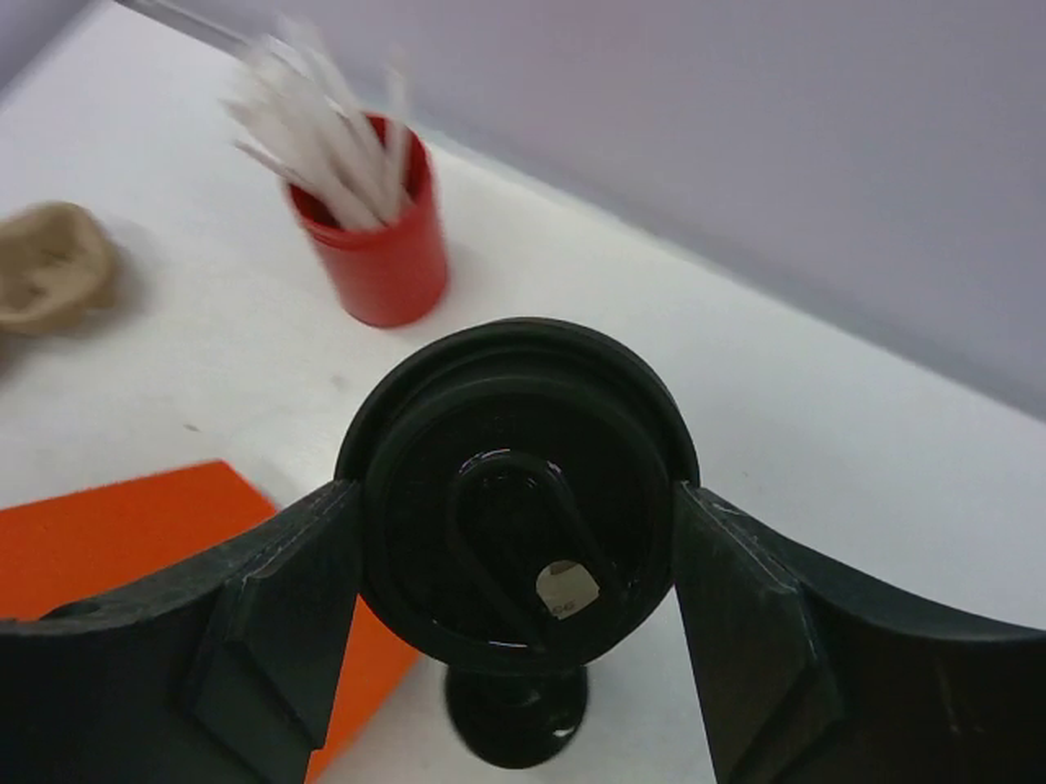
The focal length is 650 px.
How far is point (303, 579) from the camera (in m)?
0.104
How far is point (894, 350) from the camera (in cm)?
57.8
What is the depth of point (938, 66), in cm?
36.6
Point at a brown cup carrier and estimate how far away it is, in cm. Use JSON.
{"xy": [56, 252], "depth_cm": 54.8}
